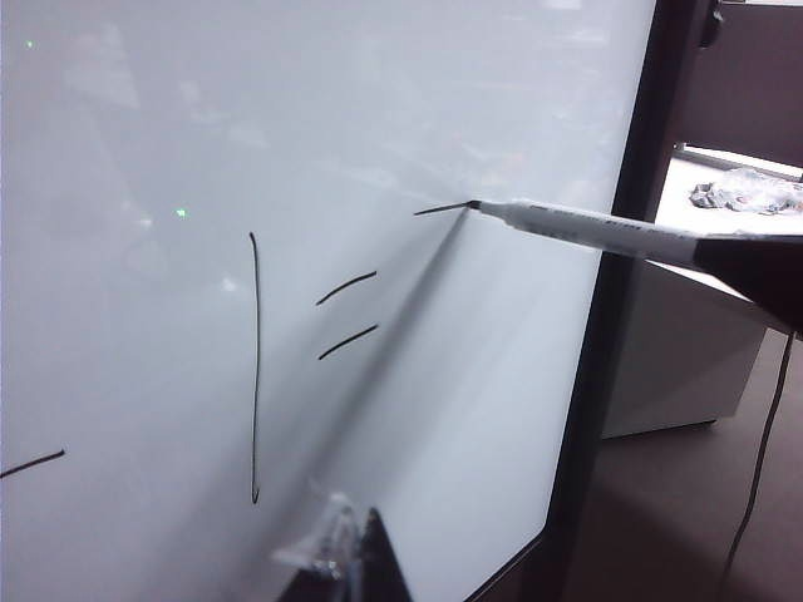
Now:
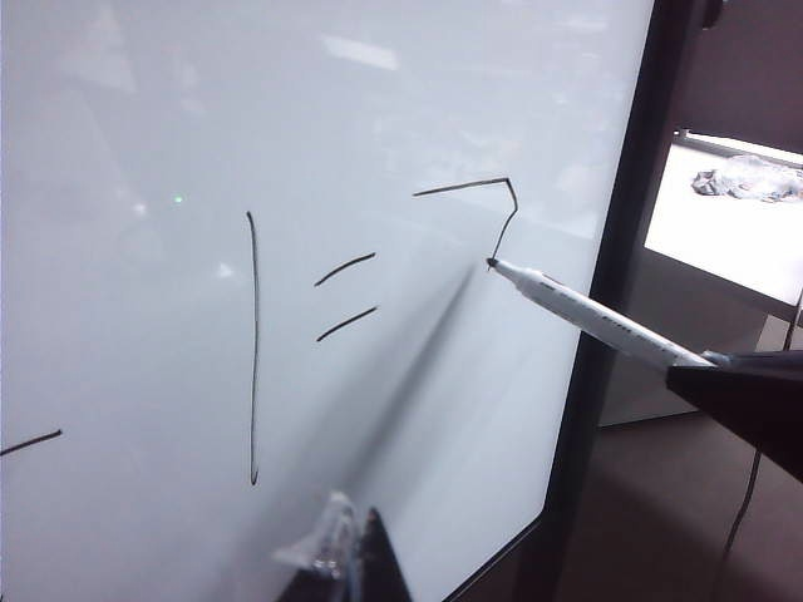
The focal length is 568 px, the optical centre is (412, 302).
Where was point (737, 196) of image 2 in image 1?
[735, 209]
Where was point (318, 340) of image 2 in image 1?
[319, 358]
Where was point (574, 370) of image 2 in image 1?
[574, 385]
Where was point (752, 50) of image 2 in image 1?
[748, 65]
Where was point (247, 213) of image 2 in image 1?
[250, 234]
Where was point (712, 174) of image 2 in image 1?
[709, 187]
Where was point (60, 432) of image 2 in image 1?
[63, 452]
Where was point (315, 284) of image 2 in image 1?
[316, 303]
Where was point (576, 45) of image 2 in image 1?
[574, 66]
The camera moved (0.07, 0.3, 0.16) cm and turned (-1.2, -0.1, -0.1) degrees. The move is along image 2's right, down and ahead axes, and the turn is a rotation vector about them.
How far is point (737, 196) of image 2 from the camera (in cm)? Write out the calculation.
In image 1: (735, 209)
Lens distortion: small
Without the rotation = (735, 209) rotated by (1.2, 0.1, 0.1) degrees = (738, 197)
Disparity in x = 738 − 737 = 1 px, too small to triangulate
Estimated depth ≈ 107.9 cm
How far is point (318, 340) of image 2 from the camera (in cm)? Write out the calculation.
In image 1: (319, 358)
Lens distortion: small
Without the rotation = (319, 358) rotated by (1.2, 0.1, 0.1) degrees = (320, 346)
Disparity in y = 346 − 340 = 6 px, too small to triangulate
Estimated depth ≈ 25.0 cm
